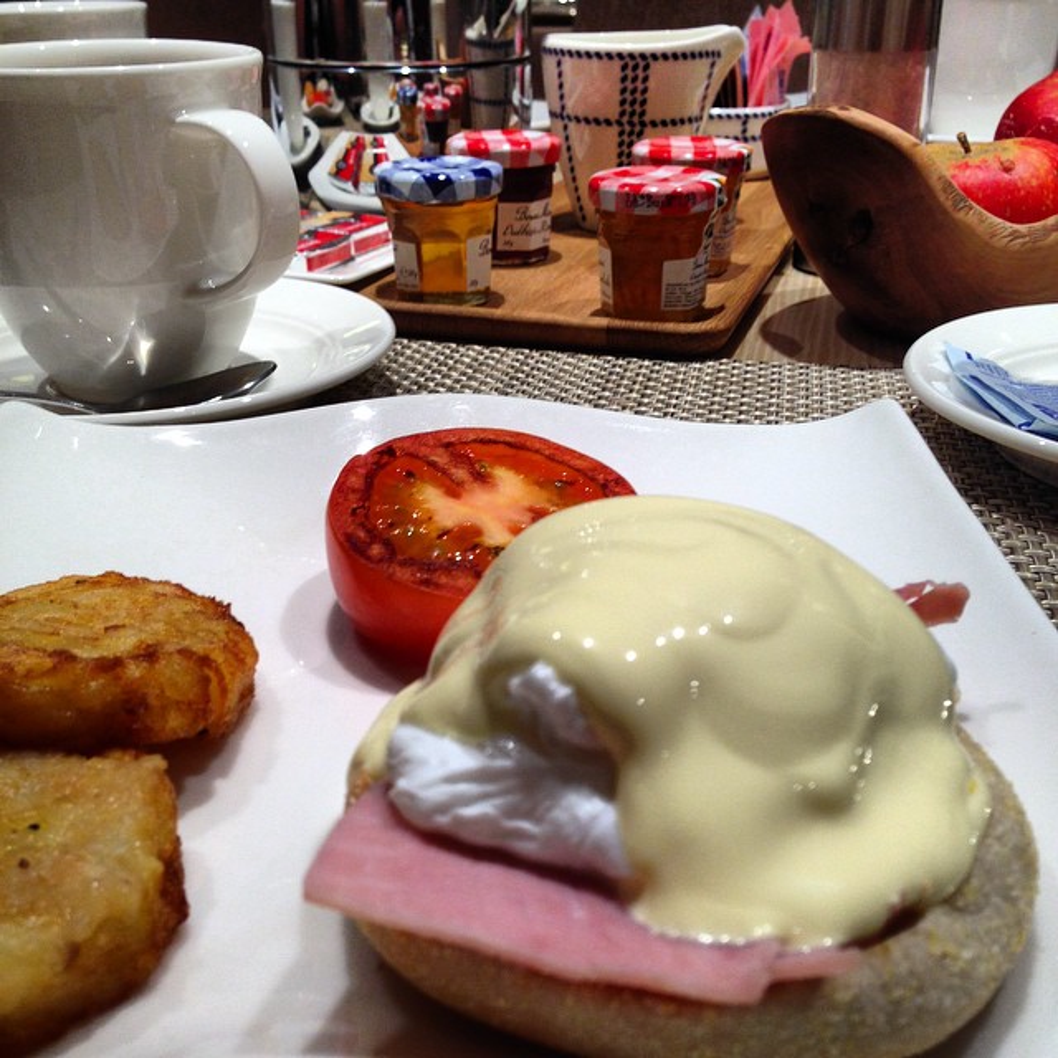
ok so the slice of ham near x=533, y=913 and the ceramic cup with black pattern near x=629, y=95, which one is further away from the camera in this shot The ceramic cup with black pattern, it's more distant.
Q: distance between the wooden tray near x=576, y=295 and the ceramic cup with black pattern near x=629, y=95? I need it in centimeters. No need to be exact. Straight line: 12 centimeters.
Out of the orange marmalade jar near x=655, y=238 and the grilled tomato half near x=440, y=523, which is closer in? It's the grilled tomato half.
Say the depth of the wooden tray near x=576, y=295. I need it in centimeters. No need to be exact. About 56 centimeters from the camera.
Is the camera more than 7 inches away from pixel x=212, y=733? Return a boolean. True
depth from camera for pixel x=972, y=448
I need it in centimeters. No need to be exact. About 44 centimeters from the camera.
